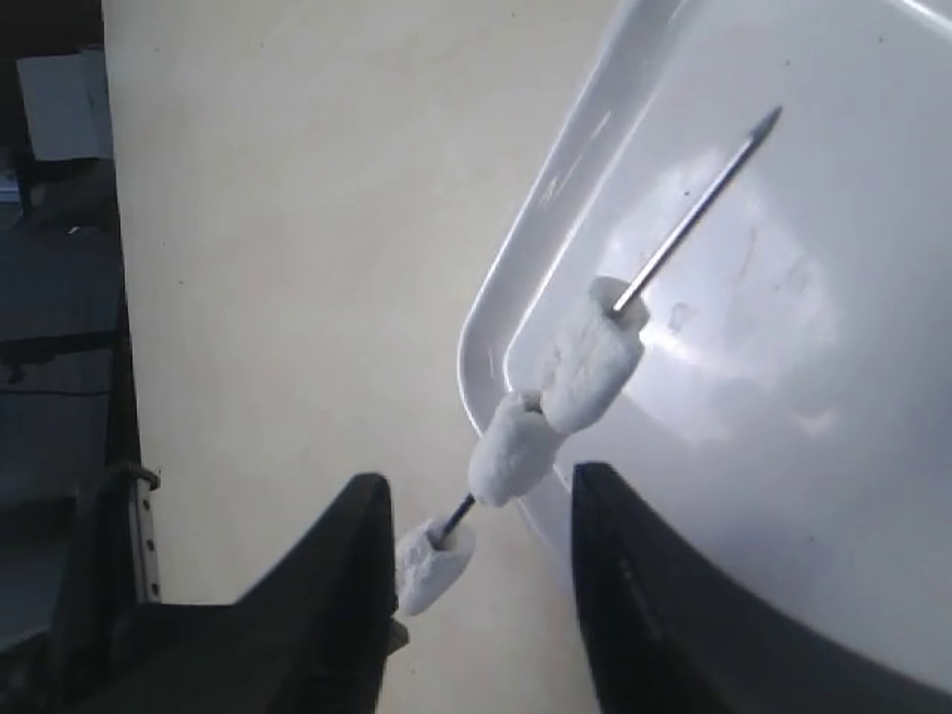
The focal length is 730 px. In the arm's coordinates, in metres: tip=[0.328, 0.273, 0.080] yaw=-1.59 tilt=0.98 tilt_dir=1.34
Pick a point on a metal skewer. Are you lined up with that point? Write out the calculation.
Metal skewer: pixel (768, 122)
Where the gripper would land if lowered vertically: (815, 434)
Gap right in the image ≈ -0.020 m
Gap up in the image ≈ 0.074 m
Image right, in the arm's axes = (cos(yaw), sin(yaw)) = (cos(-1.59), sin(-1.59)) = (-0.019, -1.000)
Image up, in the arm's axes = (-sin(yaw), cos(yaw)) = (1.000, -0.019)
Move = gap right · image right + gap up · image up = -0.020 · (-0.019, -1.000) + 0.074 · (1.000, -0.019) = (0.074, 0.019) m
New position = tip + move = (0.328, 0.273) + (0.074, 0.019) = (0.402, 0.292) m
Length of the move = √(0.074² + 0.019²) = 0.076 m
Lined up (within 0.02 m)? 0.076 ≥ 0.02, so no
